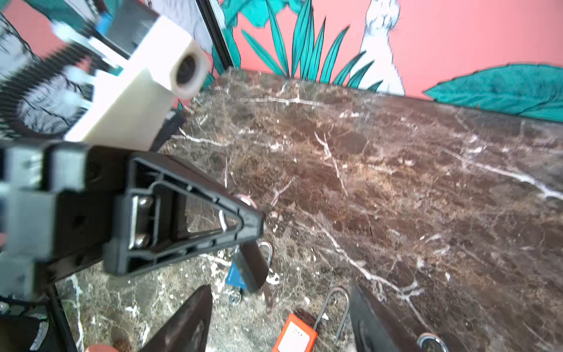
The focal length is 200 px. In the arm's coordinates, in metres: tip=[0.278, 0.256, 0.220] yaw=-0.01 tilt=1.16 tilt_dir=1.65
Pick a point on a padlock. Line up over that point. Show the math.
Padlock: pixel (298, 336)
Going straight down, the gripper lands at: (311, 330)
Offset right in the image ≈ -0.017 m
Offset up in the image ≈ -0.005 m
Image right, in the arm's axes = (cos(yaw), sin(yaw)) = (cos(-0.01), sin(-0.01)) = (1.000, -0.010)
Image up, in the arm's axes = (-sin(yaw), cos(yaw)) = (0.010, 1.000)
Move = offset right * image right + offset up * image up = -0.017 * (1.000, -0.010) + (-0.005) * (0.010, 1.000) = (-0.017, -0.005) m
Target = tip + move = (0.278, 0.256) + (-0.017, -0.005) = (0.261, 0.251) m
Distance to move = sqrt((-0.017)^2 + (-0.005)^2) = 0.018 m
Lined up to begin with (within 0.02 m)? 0.018 < 0.02, so yes
